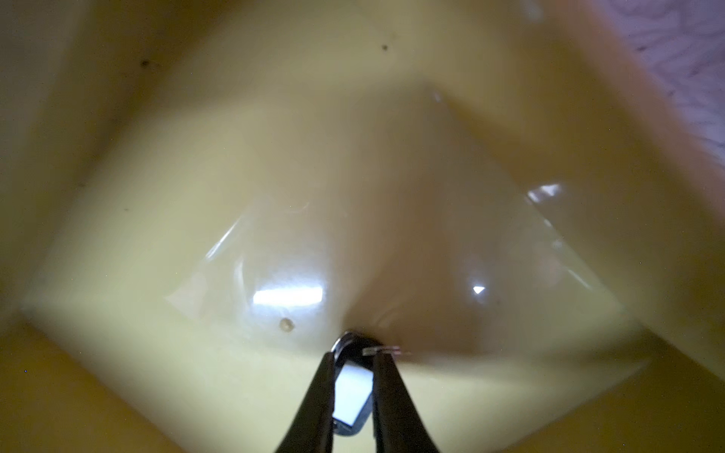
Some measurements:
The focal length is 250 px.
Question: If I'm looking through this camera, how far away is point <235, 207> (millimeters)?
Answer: roughly 96 mm

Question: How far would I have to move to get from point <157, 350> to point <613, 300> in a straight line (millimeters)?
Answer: roughly 186 mm

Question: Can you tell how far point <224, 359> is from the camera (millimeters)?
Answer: roughly 114 mm

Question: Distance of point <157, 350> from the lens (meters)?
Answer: roughly 0.117 m

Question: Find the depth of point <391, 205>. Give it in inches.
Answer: roughly 3.6 in

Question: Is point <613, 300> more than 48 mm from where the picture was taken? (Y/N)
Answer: Y

